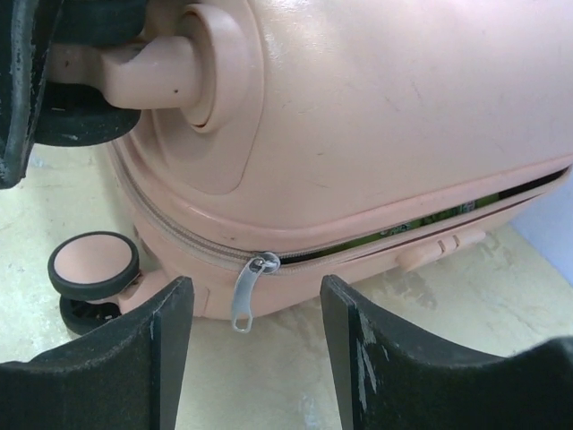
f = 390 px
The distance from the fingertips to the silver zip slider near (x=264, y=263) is 0.04 m.
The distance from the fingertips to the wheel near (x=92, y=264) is 0.14 m.
